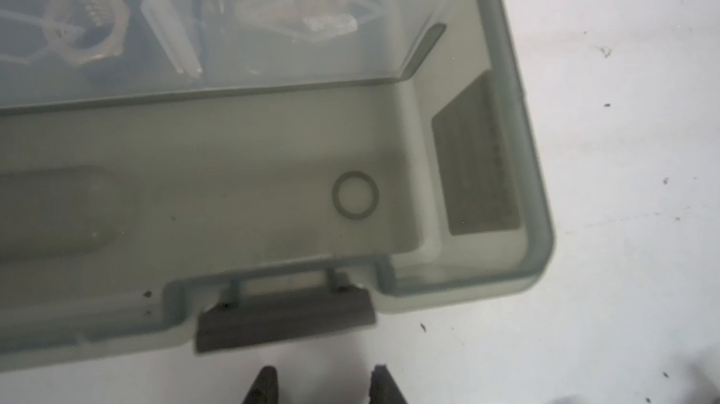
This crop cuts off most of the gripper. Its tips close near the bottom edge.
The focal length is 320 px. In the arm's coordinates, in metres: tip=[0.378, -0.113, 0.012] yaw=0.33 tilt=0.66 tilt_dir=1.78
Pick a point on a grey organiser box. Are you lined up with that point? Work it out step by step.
Grey organiser box: pixel (226, 219)
Going straight down, the gripper lands at: (320, 381)
Gap right in the image ~ -0.031 m
Gap up in the image ~ 0.046 m
Image right, in the arm's axes = (cos(yaw), sin(yaw)) = (cos(0.33), sin(0.33)) = (0.946, 0.324)
Image up, in the arm's axes = (-sin(yaw), cos(yaw)) = (-0.324, 0.946)
Move = gap right * image right + gap up * image up = -0.031 * (0.946, 0.324) + 0.046 * (-0.324, 0.946) = (-0.044, 0.033) m
Goal = tip + move = (0.378, -0.113) + (-0.044, 0.033) = (0.334, -0.080) m
Length of the move = sqrt((-0.044)**2 + 0.033**2) = 0.055 m
Lined up (within 0.02 m)? 0.055 >= 0.02, so no
